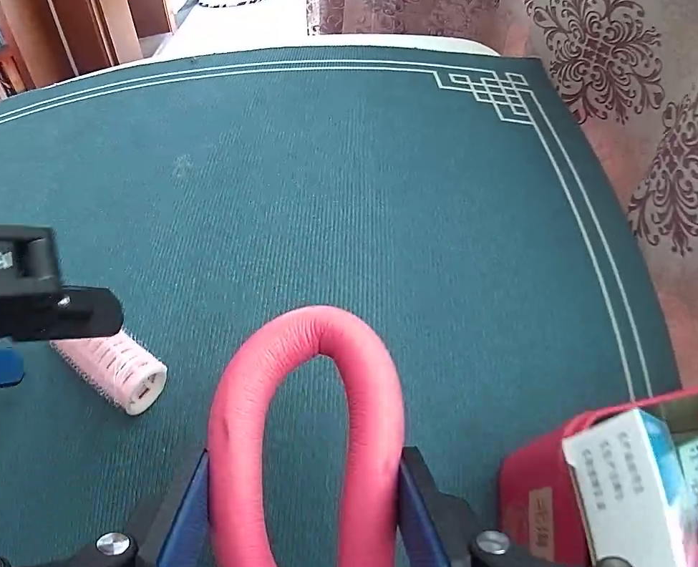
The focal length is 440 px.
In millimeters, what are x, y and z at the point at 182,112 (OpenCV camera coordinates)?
(-120, -132, 298)

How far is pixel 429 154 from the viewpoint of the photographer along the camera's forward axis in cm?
27.7

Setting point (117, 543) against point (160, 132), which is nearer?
point (117, 543)

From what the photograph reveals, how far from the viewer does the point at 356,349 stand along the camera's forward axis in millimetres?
120

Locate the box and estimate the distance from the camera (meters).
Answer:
(547, 502), 0.123 meters

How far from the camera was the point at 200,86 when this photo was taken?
316mm

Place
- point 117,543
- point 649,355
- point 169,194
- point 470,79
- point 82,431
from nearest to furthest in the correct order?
1. point 117,543
2. point 82,431
3. point 649,355
4. point 169,194
5. point 470,79

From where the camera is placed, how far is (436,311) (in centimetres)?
21.6

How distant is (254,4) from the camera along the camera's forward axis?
229.2 centimetres

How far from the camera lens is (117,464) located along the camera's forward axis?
0.544 ft

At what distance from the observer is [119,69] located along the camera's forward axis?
0.341 m

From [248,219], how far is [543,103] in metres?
0.262

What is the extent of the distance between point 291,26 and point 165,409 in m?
2.374

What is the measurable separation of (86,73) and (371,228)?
1403 millimetres

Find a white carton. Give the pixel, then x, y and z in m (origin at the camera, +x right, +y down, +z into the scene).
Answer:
(633, 502), at (0.072, 0.049, 0.082)

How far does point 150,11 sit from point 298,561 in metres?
2.525

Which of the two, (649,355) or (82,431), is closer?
(82,431)

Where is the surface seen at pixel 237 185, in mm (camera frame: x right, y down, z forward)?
(-66, -60, 255)

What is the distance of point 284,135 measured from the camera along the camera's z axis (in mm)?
282
